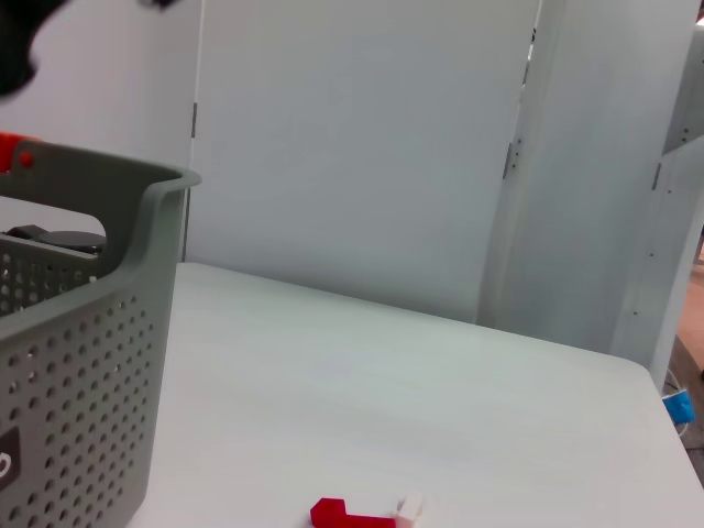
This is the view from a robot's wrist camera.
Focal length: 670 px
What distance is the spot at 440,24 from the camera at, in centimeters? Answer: 78.7 centimeters
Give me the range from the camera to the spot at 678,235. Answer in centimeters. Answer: 161.9 centimeters
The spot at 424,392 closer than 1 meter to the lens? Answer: yes
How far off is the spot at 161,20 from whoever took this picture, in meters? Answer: 0.748 meters
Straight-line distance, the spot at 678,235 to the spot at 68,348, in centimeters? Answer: 163.4 centimeters
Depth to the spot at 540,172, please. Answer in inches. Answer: 32.5 inches
